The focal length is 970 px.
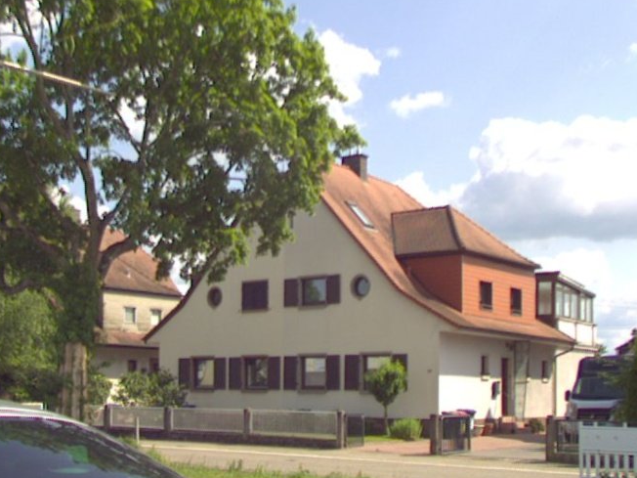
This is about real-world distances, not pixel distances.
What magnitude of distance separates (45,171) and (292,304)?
12.3m

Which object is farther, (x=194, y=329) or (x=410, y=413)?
(x=194, y=329)

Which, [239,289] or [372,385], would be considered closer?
[372,385]

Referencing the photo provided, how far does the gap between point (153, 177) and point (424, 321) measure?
13.4 meters

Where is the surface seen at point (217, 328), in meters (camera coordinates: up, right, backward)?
(-3.36, -3.90, -37.19)

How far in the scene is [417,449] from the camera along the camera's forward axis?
27750mm

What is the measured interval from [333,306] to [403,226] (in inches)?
199

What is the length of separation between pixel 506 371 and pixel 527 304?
2.91 metres

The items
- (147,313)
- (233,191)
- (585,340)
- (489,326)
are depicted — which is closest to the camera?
(233,191)

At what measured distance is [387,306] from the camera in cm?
3303

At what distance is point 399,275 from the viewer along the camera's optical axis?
111 feet

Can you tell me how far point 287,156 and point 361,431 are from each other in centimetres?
1245

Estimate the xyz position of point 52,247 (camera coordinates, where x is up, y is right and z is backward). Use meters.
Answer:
(-0.18, -6.20, -22.28)

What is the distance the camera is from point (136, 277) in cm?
4718

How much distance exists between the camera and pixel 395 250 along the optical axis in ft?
117

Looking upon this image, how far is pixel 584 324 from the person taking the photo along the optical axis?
1659 inches

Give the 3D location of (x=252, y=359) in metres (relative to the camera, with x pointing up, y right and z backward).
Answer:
(-4.32, -2.46, -35.96)

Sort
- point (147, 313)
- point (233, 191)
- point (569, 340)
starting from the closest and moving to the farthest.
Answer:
point (233, 191)
point (569, 340)
point (147, 313)

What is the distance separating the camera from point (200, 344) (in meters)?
37.5

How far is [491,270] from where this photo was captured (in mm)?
35417

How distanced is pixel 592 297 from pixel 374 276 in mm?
13929

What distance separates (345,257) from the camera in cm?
3423
